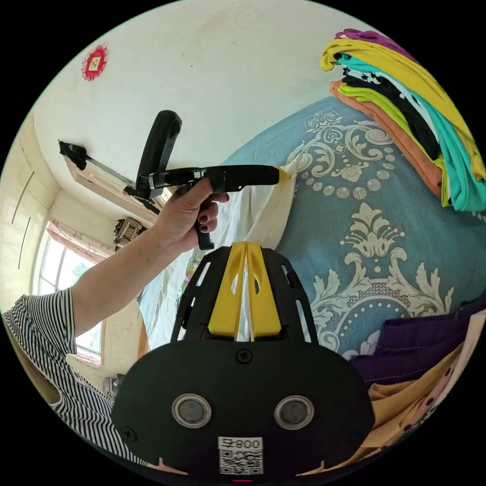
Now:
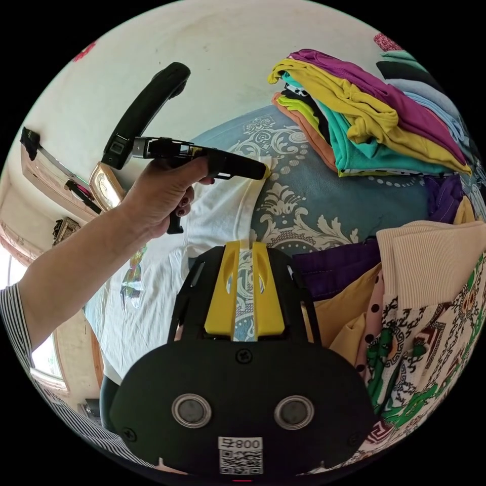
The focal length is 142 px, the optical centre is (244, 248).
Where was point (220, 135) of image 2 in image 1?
[279, 135]
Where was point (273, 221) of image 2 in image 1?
[362, 265]
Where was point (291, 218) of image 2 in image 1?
[386, 265]
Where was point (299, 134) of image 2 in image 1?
[377, 132]
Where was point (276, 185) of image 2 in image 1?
[364, 207]
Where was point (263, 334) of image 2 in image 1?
on the gripper
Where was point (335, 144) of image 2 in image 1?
moved
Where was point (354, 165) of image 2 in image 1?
moved
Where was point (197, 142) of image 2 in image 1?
[254, 144]
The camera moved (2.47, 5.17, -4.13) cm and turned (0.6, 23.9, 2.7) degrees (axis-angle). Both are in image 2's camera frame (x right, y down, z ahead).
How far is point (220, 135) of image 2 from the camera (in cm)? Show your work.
Match in image 1: (279, 135)
Lens distortion: too large to triangulate
Depth by eye: about 40.5 cm
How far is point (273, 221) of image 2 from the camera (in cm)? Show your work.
Match in image 1: (362, 265)
Lens distortion: too large to triangulate
Depth by eye: about 19.6 cm
